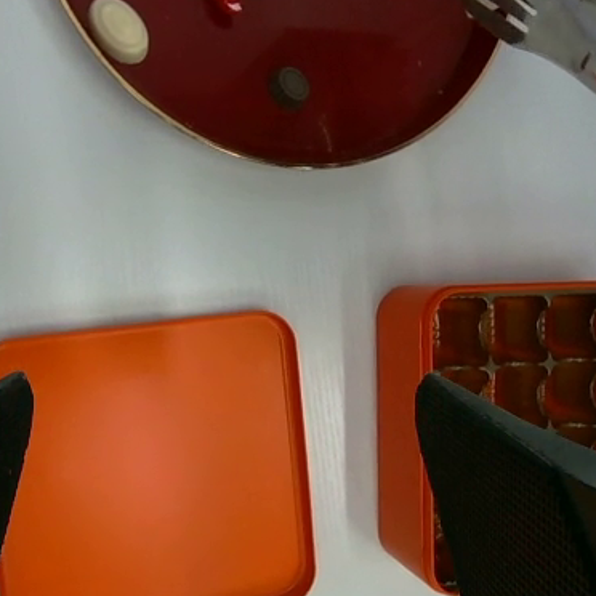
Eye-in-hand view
Is the gripper to the left or right of the orange lid in the image?
(A) left (B) right
=> (B)
Seen in the photo, is the orange lid positioned left or right of the dark red plate at column 390, row 53?
(A) left (B) right
=> (A)
As the picture shows it, must the orange gridded box at column 572, row 356 be moved right or left so that it lines up with the unmoving gripper?
(A) left (B) right
=> (A)
